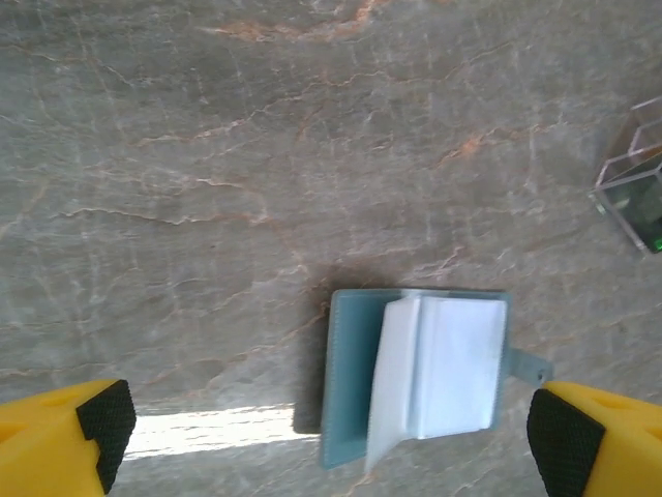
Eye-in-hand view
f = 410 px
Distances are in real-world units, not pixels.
measured distance the spot at pixel 284,356 to the spot at pixel 19,305: 14 cm
camera range to the spot at pixel 33,75: 18 cm
camera depth of the spot at pixel 284,356: 24 cm
proximity winner the spot at pixel 19,305 vs the spot at pixel 351,261: The spot at pixel 19,305
depth reading for the spot at pixel 103,302: 20 cm
foreground pick, the spot at pixel 418,361 vs the spot at pixel 188,23: The spot at pixel 188,23
